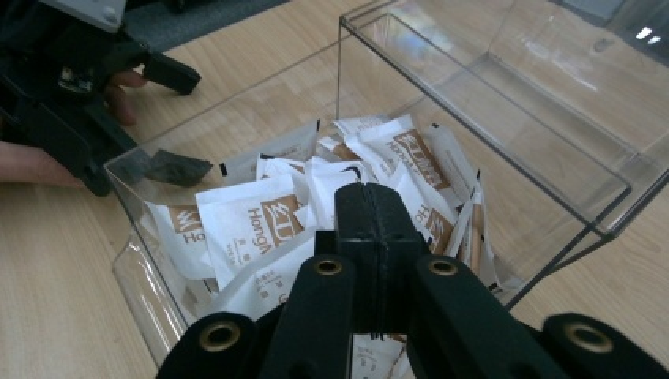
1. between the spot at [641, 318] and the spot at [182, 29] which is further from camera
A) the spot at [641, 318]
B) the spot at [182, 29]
B
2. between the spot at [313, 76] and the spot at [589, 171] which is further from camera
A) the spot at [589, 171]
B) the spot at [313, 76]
B
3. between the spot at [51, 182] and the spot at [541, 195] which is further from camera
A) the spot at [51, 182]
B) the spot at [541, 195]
A
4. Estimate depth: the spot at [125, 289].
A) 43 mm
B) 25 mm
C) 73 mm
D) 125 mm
D
